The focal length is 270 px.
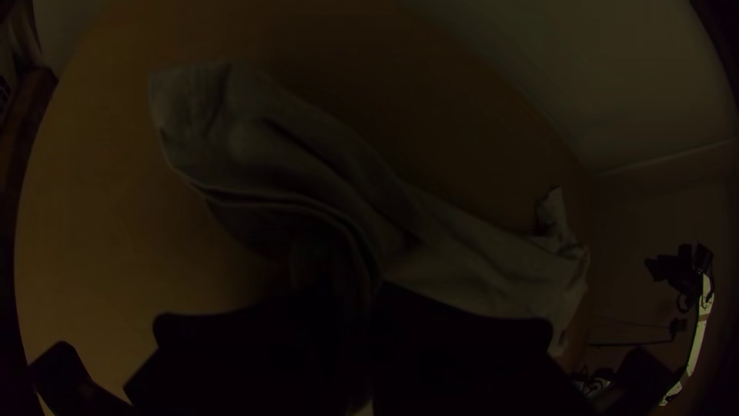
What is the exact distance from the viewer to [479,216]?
0.236m

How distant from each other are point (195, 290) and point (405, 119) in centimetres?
21.5

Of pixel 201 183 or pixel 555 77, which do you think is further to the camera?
pixel 555 77

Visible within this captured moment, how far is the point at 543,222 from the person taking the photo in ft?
0.988

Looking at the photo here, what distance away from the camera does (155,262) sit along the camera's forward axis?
11.9 cm

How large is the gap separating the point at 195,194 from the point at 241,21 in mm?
154

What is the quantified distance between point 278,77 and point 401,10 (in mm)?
235

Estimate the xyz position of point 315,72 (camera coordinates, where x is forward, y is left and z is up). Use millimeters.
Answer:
(193, 30, 112)

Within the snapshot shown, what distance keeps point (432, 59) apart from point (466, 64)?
0.306 feet

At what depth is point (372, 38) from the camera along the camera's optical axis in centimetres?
23.5

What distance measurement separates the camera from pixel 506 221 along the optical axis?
25.5cm

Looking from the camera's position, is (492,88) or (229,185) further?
(492,88)

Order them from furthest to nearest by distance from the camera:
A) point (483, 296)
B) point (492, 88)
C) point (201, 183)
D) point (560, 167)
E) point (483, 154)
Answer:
point (560, 167), point (492, 88), point (483, 154), point (483, 296), point (201, 183)

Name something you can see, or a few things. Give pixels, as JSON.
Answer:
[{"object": "pale wall", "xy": [607, 92]}, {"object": "wooden table", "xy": [100, 239]}, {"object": "grey t-shirt", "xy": [469, 266]}]

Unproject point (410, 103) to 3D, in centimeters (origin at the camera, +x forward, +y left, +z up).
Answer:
(23.9, -5.6, 10.4)

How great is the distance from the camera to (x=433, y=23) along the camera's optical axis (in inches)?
12.41

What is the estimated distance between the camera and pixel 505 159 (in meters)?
0.311

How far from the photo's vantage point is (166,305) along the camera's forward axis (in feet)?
0.385
